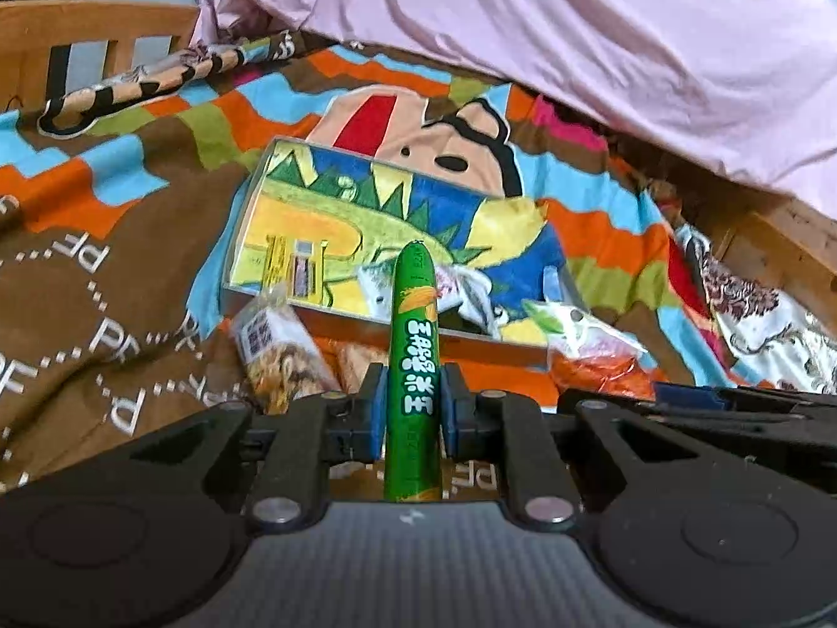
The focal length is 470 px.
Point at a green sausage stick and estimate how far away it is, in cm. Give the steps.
Location: (414, 360)
Edge pixels: (389, 371), (439, 371)
Size in the image = 439 - 389 = 50 px
Physical size ≈ 1.6 cm
Depth = focal length · physical size / size in the image = 470 · 1.6 / 50 = 15.0 cm
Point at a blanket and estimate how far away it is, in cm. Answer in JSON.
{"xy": [35, 329], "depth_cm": 17.3}
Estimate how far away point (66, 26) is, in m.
0.374
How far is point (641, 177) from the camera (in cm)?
74.1
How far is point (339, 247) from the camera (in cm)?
45.3
